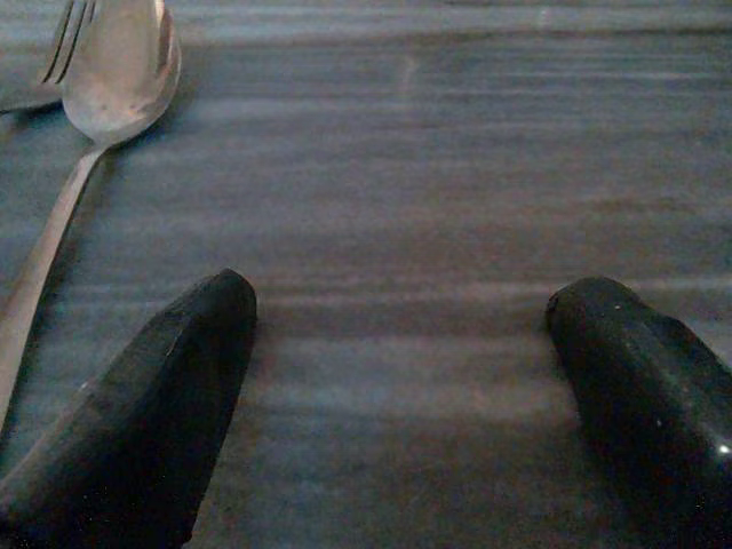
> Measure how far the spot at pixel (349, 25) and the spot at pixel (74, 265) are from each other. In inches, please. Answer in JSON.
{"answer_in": 5.4}
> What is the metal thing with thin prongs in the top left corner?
A fork
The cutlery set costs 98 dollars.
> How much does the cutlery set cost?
The cutlery set costs 98 dollars.
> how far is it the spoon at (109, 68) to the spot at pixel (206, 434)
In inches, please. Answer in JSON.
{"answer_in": 5.5}
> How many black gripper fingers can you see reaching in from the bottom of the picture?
Two
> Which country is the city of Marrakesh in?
Marrakesh is in Morocco.
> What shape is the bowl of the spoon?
The bowl of the spoon is oval.
